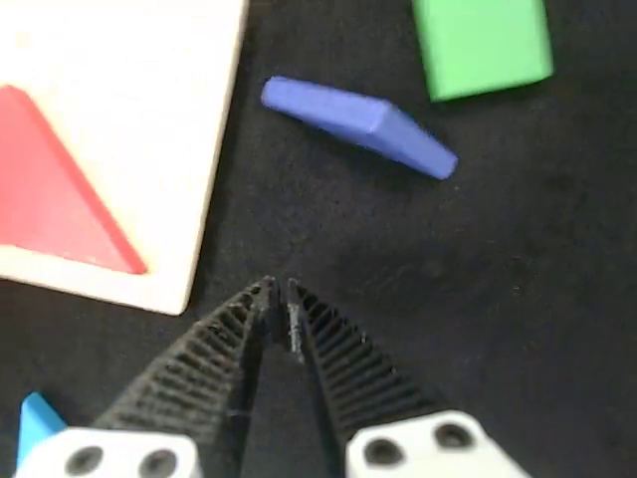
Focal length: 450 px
pixel x=425, y=233 depth (from camera) (mm) ... 158
pixel x=507, y=134 distance from lens (mm) ... 156
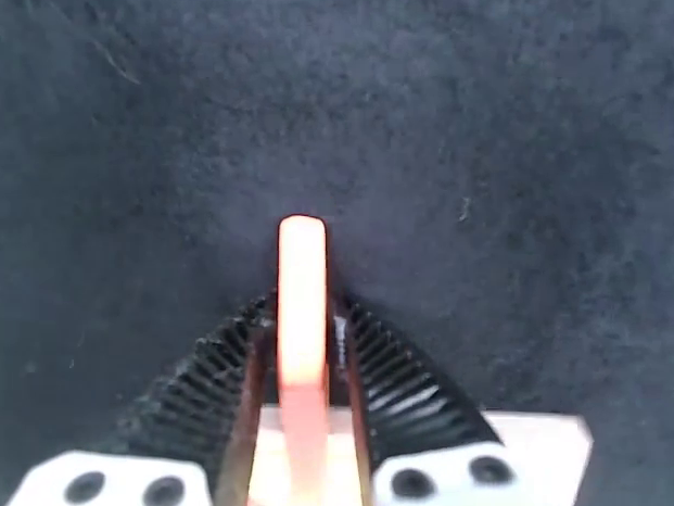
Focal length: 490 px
pixel x=14, y=396 depth (from camera) (mm) ... 151
pixel x=65, y=434 distance from lens (mm) ... 159
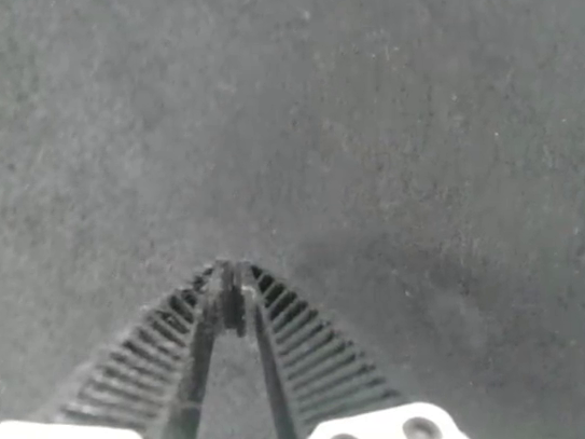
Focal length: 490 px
pixel x=199, y=203 depth (from camera) (mm) ... 143
pixel x=534, y=271 distance from lens (mm) ... 149
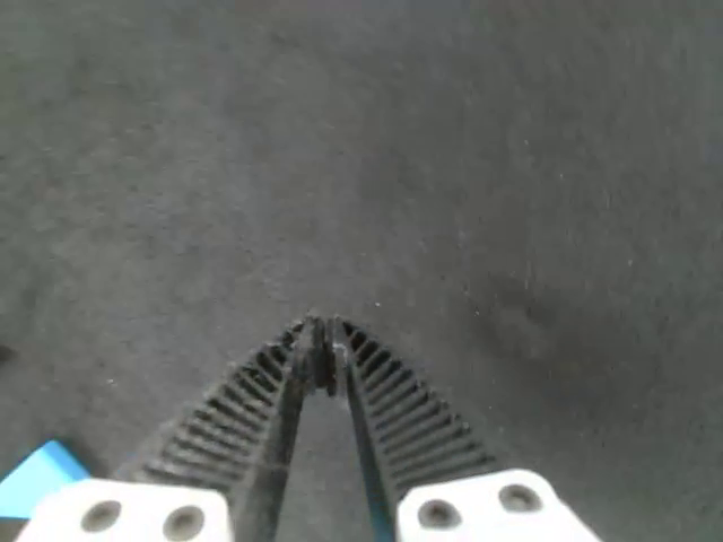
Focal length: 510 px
pixel x=528, y=147 depth (from camera) (mm) ... 170
pixel x=430, y=157 distance from lens (mm) ... 170
